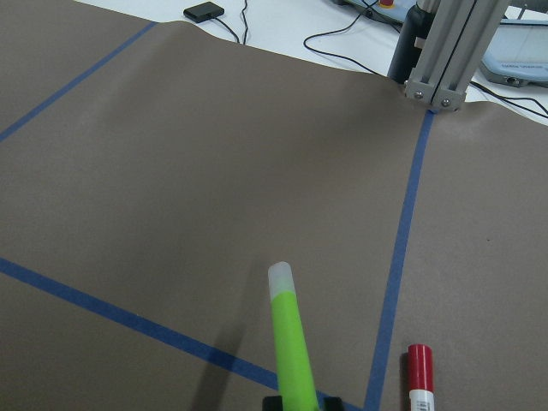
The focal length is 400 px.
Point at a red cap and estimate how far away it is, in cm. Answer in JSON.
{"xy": [419, 360], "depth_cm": 26.7}
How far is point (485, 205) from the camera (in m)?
0.383
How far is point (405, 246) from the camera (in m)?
0.344
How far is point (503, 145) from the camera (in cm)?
44.5
